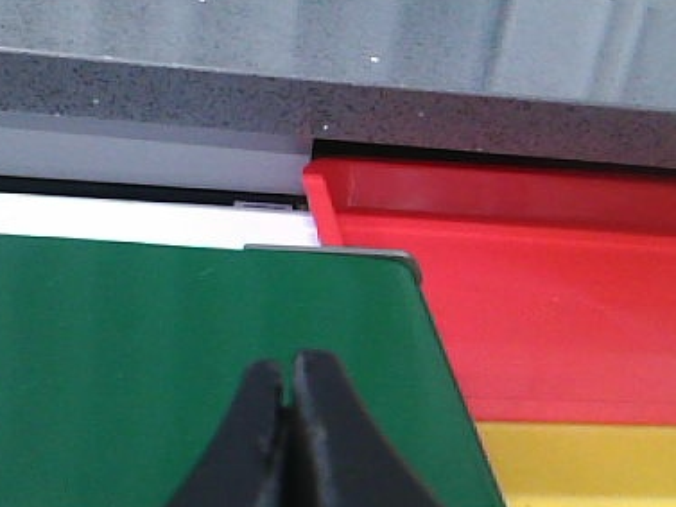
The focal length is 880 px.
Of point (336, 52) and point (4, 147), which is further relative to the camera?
point (336, 52)

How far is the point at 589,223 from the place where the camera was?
597mm

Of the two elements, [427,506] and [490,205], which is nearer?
[427,506]

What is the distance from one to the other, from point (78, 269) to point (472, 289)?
24.4cm

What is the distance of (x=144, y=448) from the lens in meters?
0.272

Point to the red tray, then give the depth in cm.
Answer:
[576,294], 52.6 cm

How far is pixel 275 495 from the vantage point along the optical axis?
83 millimetres

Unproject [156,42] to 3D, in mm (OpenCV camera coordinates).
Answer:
(-113, -132, 537)

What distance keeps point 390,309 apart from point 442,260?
185mm

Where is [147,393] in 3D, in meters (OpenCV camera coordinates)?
(-0.063, 0.046, 0.293)

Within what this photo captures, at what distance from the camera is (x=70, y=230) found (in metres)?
0.511

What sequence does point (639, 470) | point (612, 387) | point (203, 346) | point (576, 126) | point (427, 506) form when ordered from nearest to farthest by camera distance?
1. point (427, 506)
2. point (203, 346)
3. point (639, 470)
4. point (612, 387)
5. point (576, 126)

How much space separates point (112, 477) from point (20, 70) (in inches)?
12.18

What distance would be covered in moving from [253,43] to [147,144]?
95mm

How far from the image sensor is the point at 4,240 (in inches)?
14.08

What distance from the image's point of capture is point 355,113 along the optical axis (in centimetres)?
53.1

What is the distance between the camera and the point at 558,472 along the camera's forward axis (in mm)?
378

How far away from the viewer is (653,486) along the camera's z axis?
15.25 inches
